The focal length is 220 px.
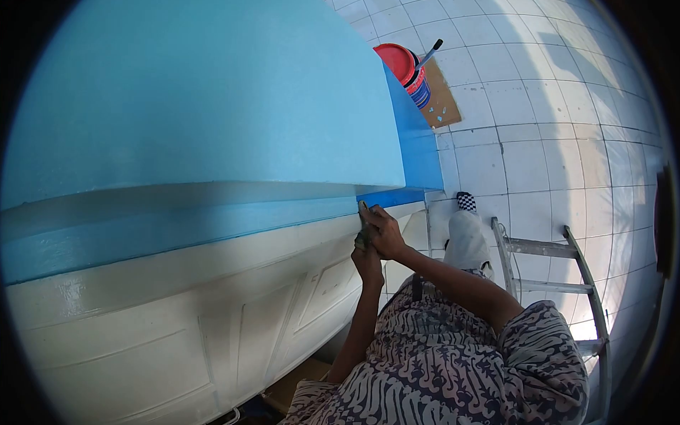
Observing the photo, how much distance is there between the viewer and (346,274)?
0.865m

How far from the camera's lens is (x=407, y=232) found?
1.335 meters

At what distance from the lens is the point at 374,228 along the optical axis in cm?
51.5

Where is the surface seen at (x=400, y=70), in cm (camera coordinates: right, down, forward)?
(29.7, -70.2, 88.9)

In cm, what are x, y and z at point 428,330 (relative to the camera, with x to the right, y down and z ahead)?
(16.2, 21.1, 33.4)

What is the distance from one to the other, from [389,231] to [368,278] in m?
0.114

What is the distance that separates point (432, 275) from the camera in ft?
1.407

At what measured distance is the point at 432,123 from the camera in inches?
47.35

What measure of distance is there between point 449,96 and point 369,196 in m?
1.062

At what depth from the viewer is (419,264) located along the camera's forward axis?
448 mm

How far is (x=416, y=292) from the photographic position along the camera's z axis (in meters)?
0.492

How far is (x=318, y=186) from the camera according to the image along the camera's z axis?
1.355 ft

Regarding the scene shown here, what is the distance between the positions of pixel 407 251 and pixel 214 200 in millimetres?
390

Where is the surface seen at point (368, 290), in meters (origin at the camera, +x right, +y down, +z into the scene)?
(0.064, 0.174, 0.466)

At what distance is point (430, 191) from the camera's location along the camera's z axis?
1.311 meters

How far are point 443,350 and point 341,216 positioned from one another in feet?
1.105
